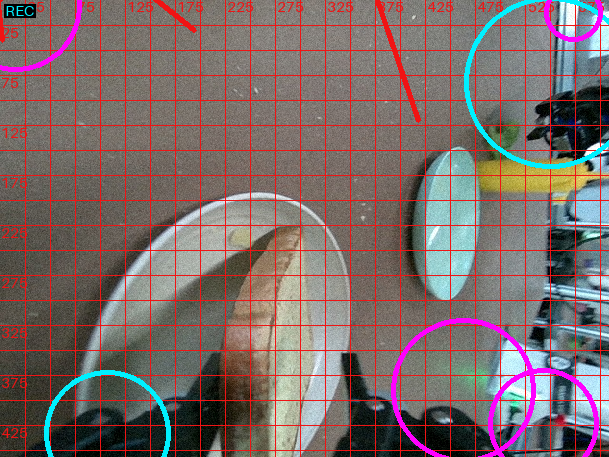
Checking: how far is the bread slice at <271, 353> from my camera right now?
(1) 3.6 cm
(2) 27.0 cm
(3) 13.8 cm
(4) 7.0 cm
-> 3
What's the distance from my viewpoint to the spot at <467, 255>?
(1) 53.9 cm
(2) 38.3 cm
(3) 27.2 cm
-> 1
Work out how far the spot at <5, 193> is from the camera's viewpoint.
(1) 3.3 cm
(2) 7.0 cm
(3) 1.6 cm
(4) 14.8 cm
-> 4
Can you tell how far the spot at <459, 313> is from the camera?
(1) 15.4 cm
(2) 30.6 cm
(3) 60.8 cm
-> 3
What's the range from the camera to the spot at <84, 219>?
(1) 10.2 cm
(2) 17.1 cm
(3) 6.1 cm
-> 2
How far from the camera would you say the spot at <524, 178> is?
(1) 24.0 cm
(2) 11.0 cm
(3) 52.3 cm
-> 3
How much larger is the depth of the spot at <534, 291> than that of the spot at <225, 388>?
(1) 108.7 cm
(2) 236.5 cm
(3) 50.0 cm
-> 1
